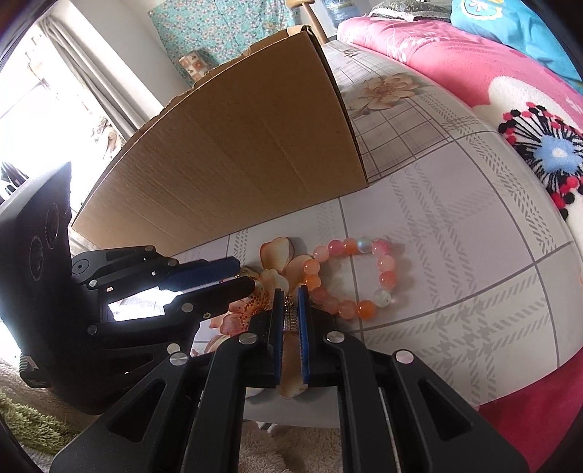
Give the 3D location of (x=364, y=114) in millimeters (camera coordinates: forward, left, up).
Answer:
(193, -77, 129)

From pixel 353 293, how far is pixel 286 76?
117 mm

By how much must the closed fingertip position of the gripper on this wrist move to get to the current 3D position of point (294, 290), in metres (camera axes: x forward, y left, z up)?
(0.008, -0.002, 0.006)

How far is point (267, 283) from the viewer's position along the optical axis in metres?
0.149

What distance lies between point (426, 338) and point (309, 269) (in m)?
0.078

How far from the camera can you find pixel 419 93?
0.506 feet

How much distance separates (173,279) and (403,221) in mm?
149

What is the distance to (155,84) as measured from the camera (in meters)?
1.246

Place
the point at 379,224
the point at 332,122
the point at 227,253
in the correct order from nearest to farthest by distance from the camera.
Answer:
the point at 332,122, the point at 379,224, the point at 227,253

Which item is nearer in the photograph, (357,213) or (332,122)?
(332,122)

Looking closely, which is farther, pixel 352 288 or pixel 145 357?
pixel 352 288

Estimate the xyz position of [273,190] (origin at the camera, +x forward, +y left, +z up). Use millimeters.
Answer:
(149, 10, 34)

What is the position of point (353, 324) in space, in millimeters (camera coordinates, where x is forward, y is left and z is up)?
(110, -34, -44)

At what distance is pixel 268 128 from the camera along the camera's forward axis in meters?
0.109

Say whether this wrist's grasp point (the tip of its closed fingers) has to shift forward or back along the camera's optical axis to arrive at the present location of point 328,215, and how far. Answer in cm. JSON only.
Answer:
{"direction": "forward", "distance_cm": 2.6}

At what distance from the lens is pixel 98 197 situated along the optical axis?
132mm

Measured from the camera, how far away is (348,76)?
0.848 ft

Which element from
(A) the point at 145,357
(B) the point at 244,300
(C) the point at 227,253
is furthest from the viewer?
(C) the point at 227,253

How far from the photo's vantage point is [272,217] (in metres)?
0.174

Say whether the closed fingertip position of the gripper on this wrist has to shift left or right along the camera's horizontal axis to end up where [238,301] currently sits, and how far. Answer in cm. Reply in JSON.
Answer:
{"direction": "left", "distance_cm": 3.7}

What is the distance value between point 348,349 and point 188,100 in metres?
0.131

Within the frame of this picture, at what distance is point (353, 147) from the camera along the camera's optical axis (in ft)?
0.396

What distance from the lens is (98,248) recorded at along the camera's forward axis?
0.670ft

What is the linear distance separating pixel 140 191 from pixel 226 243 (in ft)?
0.281

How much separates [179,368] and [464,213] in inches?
5.90

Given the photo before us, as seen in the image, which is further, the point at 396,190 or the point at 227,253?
the point at 227,253

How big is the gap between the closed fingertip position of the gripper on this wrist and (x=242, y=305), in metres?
0.039
